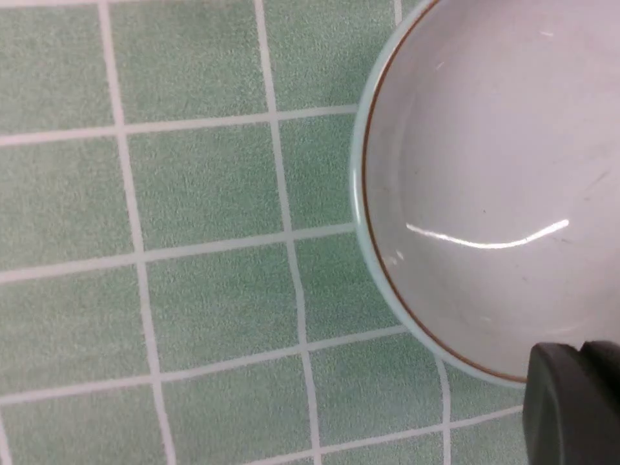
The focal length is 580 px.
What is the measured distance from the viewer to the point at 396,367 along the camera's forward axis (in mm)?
215

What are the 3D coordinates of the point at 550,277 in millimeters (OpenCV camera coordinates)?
(93, 17, 220)

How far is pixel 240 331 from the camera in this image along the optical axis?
202 millimetres

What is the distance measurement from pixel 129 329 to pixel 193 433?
4.2 cm

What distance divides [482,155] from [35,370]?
0.555 ft

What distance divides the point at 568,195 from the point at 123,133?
16.2 cm

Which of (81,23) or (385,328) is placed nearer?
(81,23)

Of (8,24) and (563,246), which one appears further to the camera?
(563,246)

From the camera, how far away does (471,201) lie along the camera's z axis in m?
0.216

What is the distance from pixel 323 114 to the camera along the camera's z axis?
8.06 inches

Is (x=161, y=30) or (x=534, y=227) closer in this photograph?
(x=161, y=30)

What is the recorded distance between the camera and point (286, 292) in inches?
8.07

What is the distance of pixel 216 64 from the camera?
197mm

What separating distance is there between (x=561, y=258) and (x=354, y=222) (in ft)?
0.281

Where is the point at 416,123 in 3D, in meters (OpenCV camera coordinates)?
(0.038, -0.039, 0.210)

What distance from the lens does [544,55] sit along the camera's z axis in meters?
0.208

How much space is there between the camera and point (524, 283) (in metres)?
0.218

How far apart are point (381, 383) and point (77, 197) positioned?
12.2 cm

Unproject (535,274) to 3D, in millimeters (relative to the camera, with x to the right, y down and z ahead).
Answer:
(87, 16, 219)

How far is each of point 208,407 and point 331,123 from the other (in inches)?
4.22

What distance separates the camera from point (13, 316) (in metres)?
0.188
